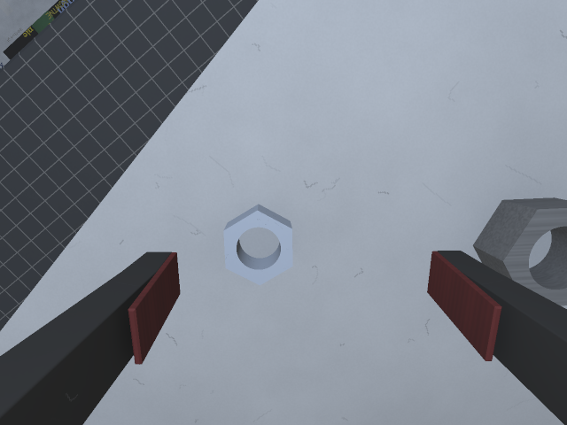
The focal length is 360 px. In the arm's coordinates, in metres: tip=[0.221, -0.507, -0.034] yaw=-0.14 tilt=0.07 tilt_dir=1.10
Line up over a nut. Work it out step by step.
Nut: at (257, 265)
Going straight down, the gripper lands at: (300, 256)
Offset right in the image ~ -0.018 m
Offset up in the image ~ -0.001 m
Image right, in the arm's axes = (cos(yaw), sin(yaw)) = (cos(-0.14), sin(-0.14)) = (0.990, -0.140)
Image up, in the arm's axes = (-sin(yaw), cos(yaw)) = (0.140, 0.990)
Move = offset right * image right + offset up * image up = -0.018 * (0.990, -0.140) + (-0.001) * (0.140, 0.990) = (-0.018, 0.002) m
Target = tip + move = (0.221, -0.507) + (-0.018, 0.002) = (0.203, -0.505) m
Length of the move = sqrt((-0.018)**2 + 0.002**2) = 0.018 m
Lined up before moving (within 0.02 m)? 0.018 < 0.02, so yes
